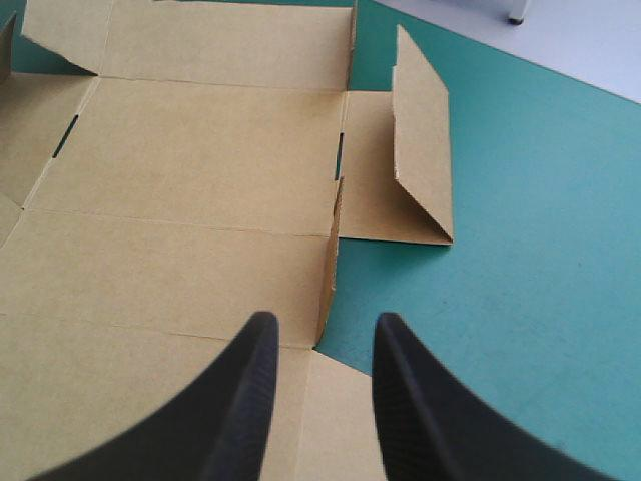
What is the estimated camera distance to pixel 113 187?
458 millimetres

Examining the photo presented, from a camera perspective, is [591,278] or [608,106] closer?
[591,278]

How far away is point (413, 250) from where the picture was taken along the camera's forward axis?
41.5 centimetres

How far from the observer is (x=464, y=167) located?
0.46m

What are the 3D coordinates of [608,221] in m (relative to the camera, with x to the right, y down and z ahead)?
(0.245, 0.004, 0.424)

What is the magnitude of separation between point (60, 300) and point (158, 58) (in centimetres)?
27.9

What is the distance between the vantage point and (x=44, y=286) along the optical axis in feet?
1.33

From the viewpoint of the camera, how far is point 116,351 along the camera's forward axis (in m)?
0.37

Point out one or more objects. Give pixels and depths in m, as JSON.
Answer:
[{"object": "teal-green table cover", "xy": [541, 261], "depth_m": 0.405}, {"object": "flat brown cardboard box sheet", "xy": [200, 159], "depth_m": 0.475}]

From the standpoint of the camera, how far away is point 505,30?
22.50 inches

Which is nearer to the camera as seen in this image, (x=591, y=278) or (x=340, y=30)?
(x=591, y=278)

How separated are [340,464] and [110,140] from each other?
1.189ft

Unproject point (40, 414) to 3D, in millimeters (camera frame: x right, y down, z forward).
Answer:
(-195, 138, 348)

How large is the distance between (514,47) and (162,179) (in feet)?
1.33

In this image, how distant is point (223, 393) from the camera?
0.268ft

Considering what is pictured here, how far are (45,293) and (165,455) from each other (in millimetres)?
393

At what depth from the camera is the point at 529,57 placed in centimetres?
54.4

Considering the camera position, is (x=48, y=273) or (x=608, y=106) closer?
(x=48, y=273)
